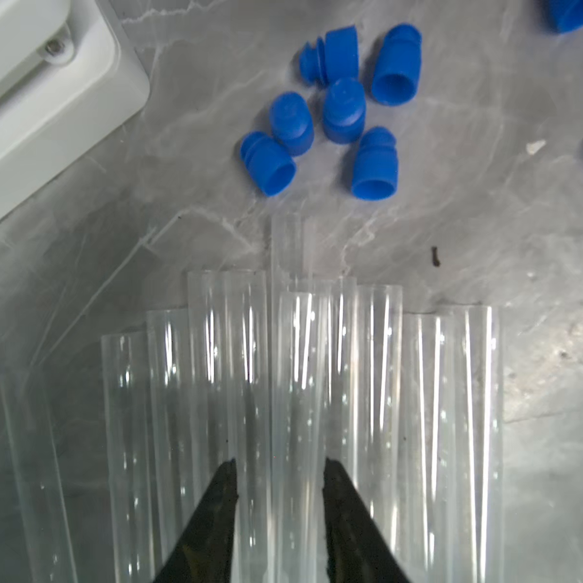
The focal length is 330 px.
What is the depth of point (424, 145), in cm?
11.9
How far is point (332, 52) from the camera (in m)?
0.112
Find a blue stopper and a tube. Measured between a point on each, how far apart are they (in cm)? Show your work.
Blue stopper: pixel (395, 79), depth ≈ 11.3 cm
Tube: pixel (136, 551), depth ≈ 13.8 cm
Offset in the image plane ≈ 20.0 cm
Depth offset = 13.8 − 11.3 = 2.5 cm
Straight-line distance = √(offset in the image plane² + depth offset²) = √(20.0² + 2.5²) = 20.2 cm
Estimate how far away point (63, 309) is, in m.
0.147
